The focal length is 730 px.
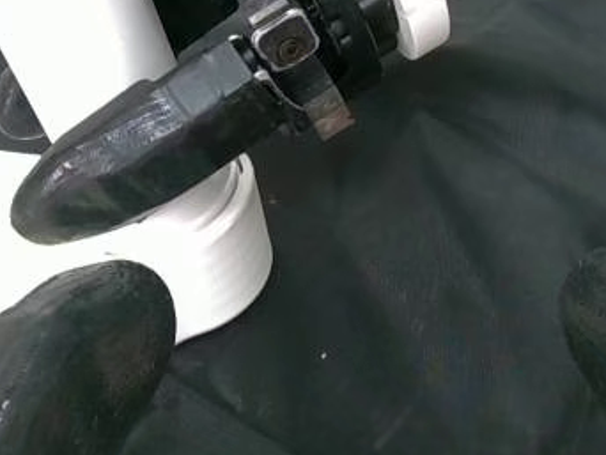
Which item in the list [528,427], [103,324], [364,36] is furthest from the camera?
[528,427]

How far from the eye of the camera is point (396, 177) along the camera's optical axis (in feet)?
0.854

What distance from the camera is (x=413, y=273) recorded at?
0.774 ft

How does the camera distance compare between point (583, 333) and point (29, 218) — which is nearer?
point (583, 333)

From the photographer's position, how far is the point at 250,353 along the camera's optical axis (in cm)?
22.5

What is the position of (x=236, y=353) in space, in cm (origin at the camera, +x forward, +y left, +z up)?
(22.6, 2.1, -3.9)

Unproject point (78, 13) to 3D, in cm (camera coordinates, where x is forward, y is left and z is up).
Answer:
(14.4, 4.5, 4.3)

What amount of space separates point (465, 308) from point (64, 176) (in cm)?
13.2

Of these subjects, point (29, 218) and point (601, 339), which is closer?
point (601, 339)

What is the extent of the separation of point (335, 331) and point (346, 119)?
9.1cm

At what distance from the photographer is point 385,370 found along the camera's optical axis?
0.712ft

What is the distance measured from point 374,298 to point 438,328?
0.022m

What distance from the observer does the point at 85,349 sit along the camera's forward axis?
0.244 ft

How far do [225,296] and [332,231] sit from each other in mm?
60

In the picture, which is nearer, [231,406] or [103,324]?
[103,324]

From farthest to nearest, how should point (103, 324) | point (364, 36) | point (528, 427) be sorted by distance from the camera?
point (528, 427) > point (364, 36) > point (103, 324)

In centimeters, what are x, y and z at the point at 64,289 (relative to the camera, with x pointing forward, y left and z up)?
(8.4, 2.8, -0.7)

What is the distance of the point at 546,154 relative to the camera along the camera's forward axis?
0.850 feet

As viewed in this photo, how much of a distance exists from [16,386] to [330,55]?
0.345 feet

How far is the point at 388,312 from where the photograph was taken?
0.749 ft

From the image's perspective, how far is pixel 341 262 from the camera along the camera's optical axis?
9.53 inches

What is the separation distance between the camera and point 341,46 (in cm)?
14.7
